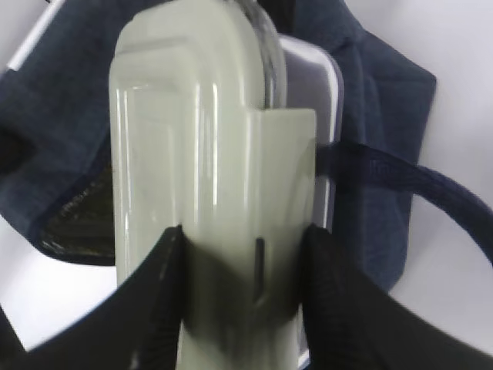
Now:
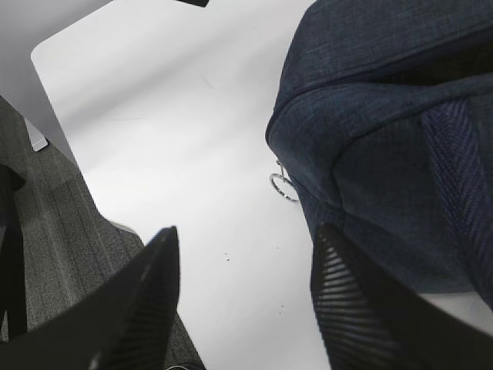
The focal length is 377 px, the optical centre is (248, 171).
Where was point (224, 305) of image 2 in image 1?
out of view
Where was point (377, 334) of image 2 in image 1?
on the gripper
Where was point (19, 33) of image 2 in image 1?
out of view
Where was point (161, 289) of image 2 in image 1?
on the gripper
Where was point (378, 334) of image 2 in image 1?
on the gripper
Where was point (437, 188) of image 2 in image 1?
moved
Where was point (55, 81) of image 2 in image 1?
out of view
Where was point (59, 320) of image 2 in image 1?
on the gripper
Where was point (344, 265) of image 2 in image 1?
on the gripper
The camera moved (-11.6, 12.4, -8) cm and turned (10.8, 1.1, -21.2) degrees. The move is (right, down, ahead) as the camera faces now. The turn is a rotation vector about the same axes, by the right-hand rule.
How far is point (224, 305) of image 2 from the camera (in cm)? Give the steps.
Match in image 1: out of view, so can't triangulate
Estimated depth ≈ 31.3 cm
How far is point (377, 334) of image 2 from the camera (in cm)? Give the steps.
Match in image 1: it moves with the camera, so can't triangulate
Estimated depth ≈ 6.9 cm
